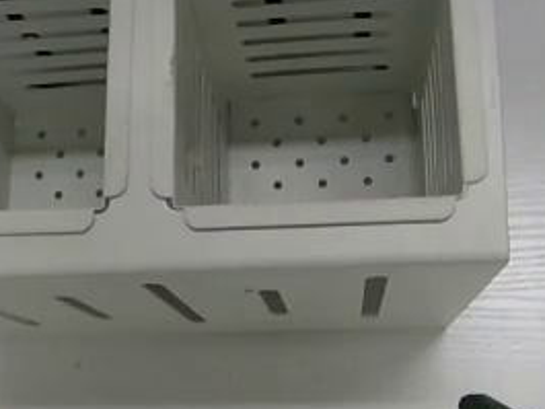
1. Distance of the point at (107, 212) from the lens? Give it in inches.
8.4 in.
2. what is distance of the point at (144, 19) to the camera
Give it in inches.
8.9 in.
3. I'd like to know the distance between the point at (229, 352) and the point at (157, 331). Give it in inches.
1.2 in.
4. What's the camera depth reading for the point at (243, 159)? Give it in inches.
13.7 in.
